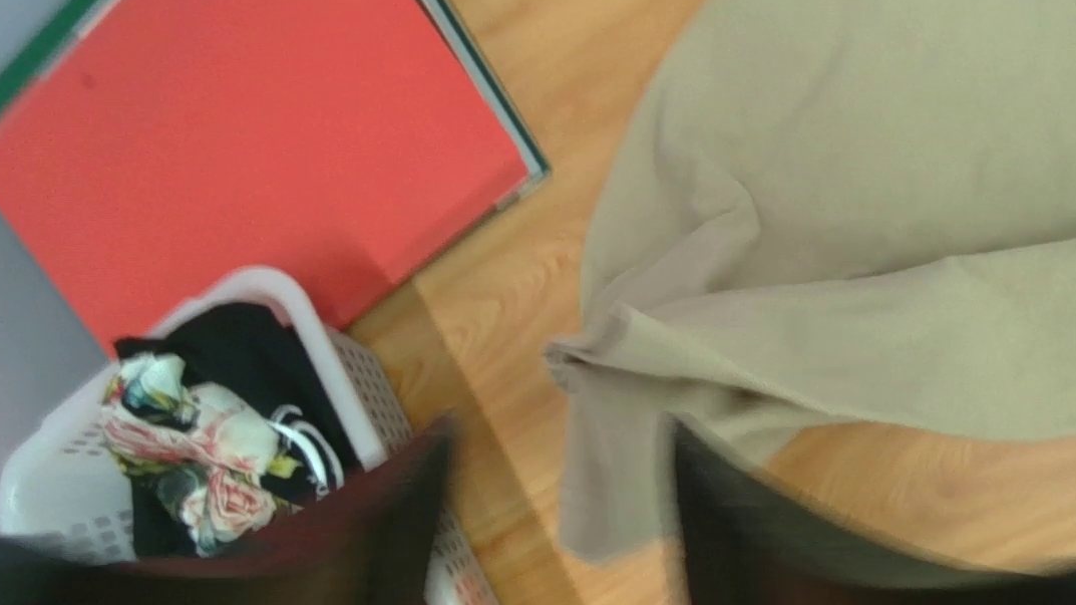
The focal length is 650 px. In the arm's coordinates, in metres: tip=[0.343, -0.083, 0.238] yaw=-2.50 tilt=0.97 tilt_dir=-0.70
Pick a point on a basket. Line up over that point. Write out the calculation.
Basket: at (251, 284)
Spot straight below the gripper: (689, 405)
Gap right in the image ≈ -0.212 m
Gap up in the image ≈ 0.061 m
Image right, in the arm's axes = (cos(yaw), sin(yaw)) = (cos(-2.50), sin(-2.50)) = (-0.801, -0.598)
Image up, in the arm's axes = (-sin(yaw), cos(yaw)) = (0.598, -0.801)
Move = gap right * image right + gap up * image up = -0.212 * (-0.801, -0.598) + 0.061 * (0.598, -0.801) = (0.206, 0.078) m
New position = tip + move = (0.343, -0.083) + (0.206, 0.078) = (0.549, -0.005) m
Length of the move = sqrt(0.206^2 + 0.078^2) = 0.220 m
Already lined up (within 0.02 m)? 0.220 >= 0.02, so no
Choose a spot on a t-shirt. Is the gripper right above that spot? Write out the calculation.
T-shirt: at (891, 206)
Spot straight below the gripper: (689, 405)
Gap right in the image ≈ 0.107 m
Gap up in the image ≈ 0.108 m
Image right, in the arm's axes = (cos(yaw), sin(yaw)) = (cos(-2.50), sin(-2.50)) = (-0.801, -0.598)
Image up, in the arm's axes = (-sin(yaw), cos(yaw)) = (0.598, -0.801)
Move = gap right * image right + gap up * image up = 0.107 * (-0.801, -0.598) + 0.108 * (0.598, -0.801) = (-0.021, -0.150) m
New position = tip + move = (0.343, -0.083) + (-0.021, -0.150) = (0.322, -0.233) m
Length of the move = sqrt((-0.021)^2 + (-0.150)^2) = 0.151 m
Lined up (within 0.02 m)? 0.151 >= 0.02, so no
